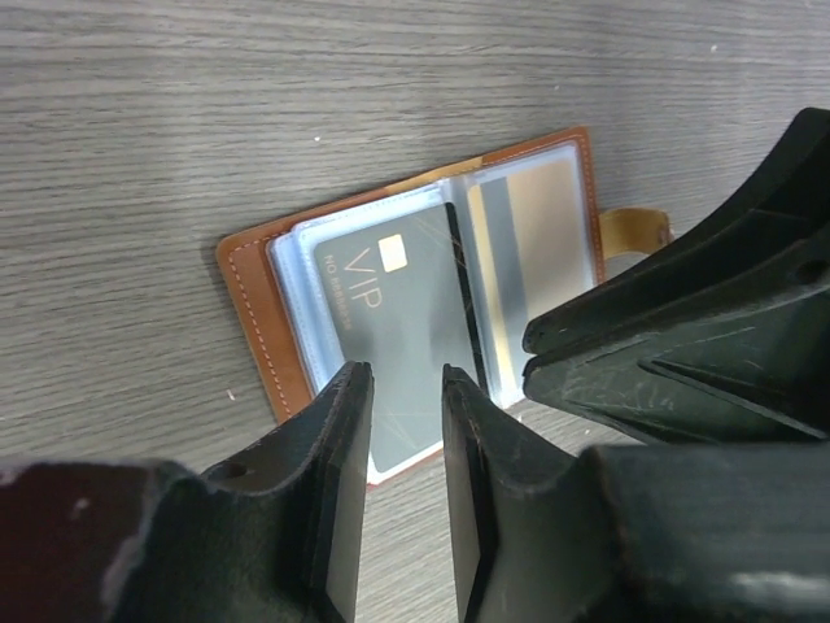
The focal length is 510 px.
Q: Relative to my fingertips, how far to the side is the grey-green VIP card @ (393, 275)? Tell me briefly.
A: Maybe 4 mm left.
Q: What forward distance along the approach axis separates the fingertips from the grey-green VIP card? Tell me briefly.
A: Estimated 37 mm.
